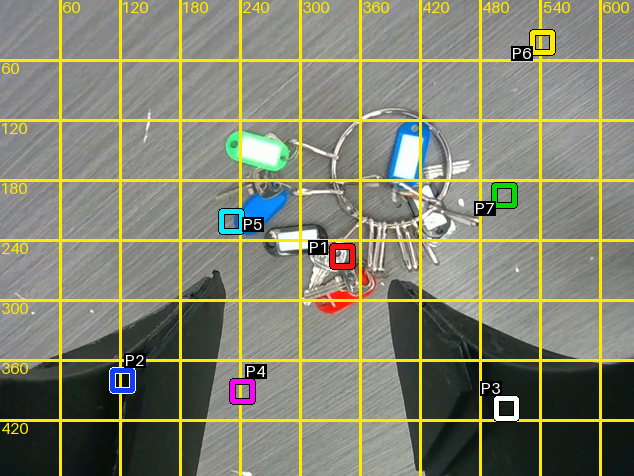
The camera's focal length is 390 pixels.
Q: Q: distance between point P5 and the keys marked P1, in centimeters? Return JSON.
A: {"estimate_cm": 8.8}
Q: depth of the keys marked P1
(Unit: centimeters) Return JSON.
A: {"estimate_cm": 28.7}
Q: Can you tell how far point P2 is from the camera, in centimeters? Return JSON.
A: {"estimate_cm": 6.6}
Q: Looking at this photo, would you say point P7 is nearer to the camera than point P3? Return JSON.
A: {"estimate": false}
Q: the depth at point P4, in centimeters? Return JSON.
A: {"estimate_cm": 31.3}
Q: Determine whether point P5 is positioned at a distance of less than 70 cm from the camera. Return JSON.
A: {"estimate": true}
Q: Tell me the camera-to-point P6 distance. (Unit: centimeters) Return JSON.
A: {"estimate_cm": 25.4}
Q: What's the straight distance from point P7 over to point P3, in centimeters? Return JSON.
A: {"estimate_cm": 23.7}
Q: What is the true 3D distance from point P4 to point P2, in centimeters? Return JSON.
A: {"estimate_cm": 26.7}
